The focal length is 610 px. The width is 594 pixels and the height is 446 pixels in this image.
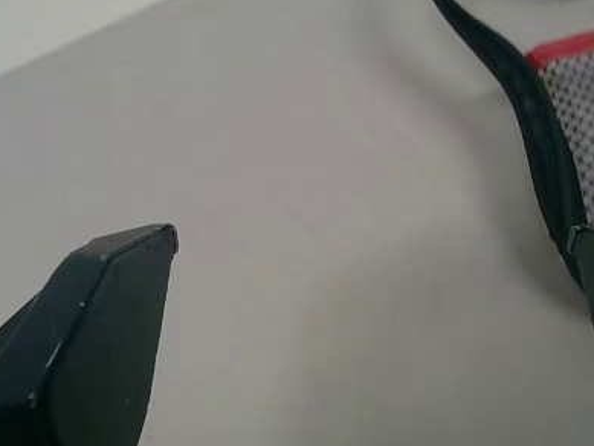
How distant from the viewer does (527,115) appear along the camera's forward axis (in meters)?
0.175

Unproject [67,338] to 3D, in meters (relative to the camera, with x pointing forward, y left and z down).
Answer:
(0.066, 0.024, 0.012)

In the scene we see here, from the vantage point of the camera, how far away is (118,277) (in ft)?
0.254

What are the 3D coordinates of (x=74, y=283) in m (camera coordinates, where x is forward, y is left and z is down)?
(0.073, 0.026, 0.007)

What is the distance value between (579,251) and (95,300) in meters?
0.077

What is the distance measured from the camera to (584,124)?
174mm

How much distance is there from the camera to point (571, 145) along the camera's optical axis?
0.562 ft

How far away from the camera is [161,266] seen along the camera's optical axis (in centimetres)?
9.6

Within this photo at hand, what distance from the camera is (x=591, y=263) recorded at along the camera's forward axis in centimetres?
9.6

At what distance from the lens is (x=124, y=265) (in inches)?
3.12

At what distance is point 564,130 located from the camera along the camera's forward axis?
17.1 cm

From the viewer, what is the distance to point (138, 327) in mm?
84

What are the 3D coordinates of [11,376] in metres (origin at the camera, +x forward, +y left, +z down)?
(0.062, 0.029, 0.015)
